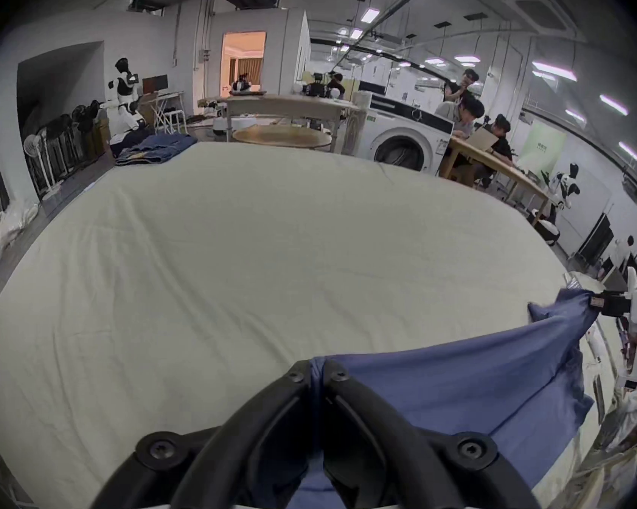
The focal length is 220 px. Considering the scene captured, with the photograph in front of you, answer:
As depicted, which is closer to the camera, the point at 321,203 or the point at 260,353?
the point at 260,353

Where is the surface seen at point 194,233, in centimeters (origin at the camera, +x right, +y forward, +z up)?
(-20.5, 31.9, 3.8)

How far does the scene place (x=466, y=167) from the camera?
1.710 metres

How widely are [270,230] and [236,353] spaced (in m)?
0.213

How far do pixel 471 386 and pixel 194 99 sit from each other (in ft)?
20.449

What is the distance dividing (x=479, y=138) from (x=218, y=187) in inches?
80.36

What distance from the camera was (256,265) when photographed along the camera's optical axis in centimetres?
29.4

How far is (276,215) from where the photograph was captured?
392 millimetres

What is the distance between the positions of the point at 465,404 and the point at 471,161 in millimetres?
2386

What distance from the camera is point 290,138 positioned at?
1.399m

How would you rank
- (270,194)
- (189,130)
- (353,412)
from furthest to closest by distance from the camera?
(189,130) > (270,194) > (353,412)

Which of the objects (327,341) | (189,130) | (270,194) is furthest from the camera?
(189,130)

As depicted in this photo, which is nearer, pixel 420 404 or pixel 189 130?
pixel 420 404

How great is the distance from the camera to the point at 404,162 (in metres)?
1.290

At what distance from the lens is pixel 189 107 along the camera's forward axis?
12.598ft

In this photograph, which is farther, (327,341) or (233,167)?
(233,167)

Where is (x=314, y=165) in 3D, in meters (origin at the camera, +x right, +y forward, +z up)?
(-0.012, 0.635, 0.277)

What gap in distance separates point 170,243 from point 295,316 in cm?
23.5

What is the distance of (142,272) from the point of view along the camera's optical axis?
0.243 m

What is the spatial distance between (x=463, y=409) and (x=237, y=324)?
0.256 meters

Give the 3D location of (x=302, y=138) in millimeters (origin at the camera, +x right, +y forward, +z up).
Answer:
(-112, 1428, 852)

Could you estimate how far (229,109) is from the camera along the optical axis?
1.131 m

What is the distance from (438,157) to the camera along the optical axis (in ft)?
3.986
